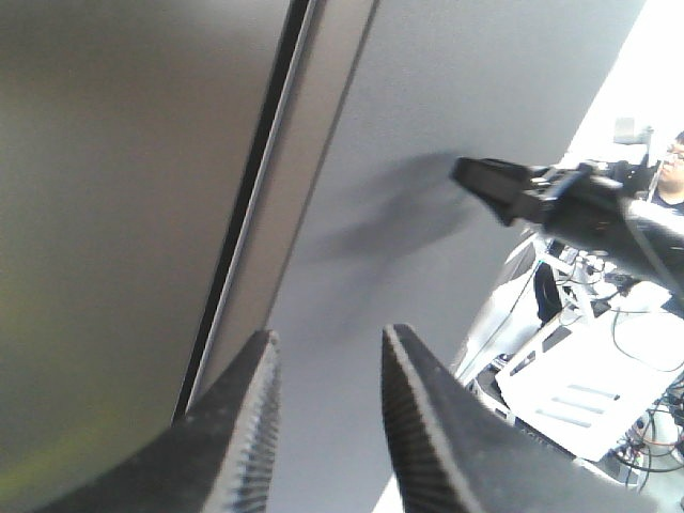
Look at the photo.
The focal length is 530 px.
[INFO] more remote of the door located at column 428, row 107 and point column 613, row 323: point column 613, row 323
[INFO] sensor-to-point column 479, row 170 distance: 20.6 in
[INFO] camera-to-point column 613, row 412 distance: 65.9 in
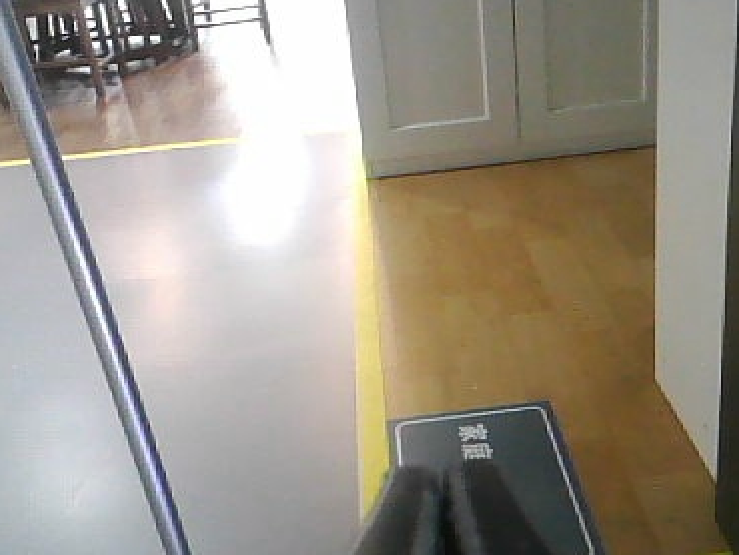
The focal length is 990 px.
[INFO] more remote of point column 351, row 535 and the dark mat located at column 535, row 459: the dark mat located at column 535, row 459
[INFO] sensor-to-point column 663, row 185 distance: 62.6 in
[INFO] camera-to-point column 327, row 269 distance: 91.1 in
